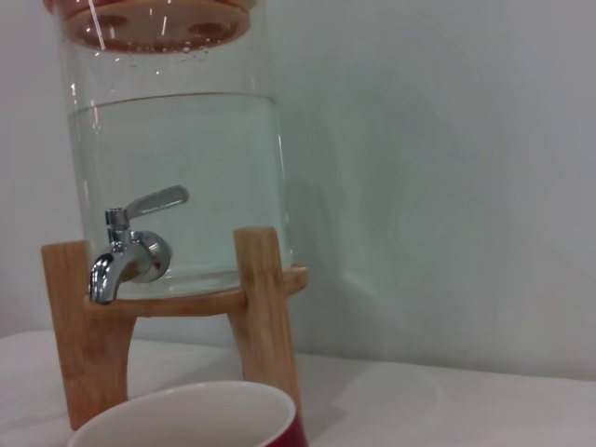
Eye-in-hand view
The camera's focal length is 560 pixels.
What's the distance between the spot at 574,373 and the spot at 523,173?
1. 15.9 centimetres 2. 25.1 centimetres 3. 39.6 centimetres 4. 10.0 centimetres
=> 1
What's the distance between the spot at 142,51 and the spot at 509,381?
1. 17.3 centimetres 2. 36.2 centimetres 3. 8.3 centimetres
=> 2
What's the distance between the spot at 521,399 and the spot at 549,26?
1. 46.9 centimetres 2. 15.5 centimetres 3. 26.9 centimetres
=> 3
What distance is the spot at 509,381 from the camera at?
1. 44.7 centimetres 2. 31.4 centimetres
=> 1
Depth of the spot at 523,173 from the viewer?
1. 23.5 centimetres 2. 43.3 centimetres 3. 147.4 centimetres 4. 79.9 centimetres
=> 2
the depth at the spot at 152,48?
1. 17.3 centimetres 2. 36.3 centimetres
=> 2
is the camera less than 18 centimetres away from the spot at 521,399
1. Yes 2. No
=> 2
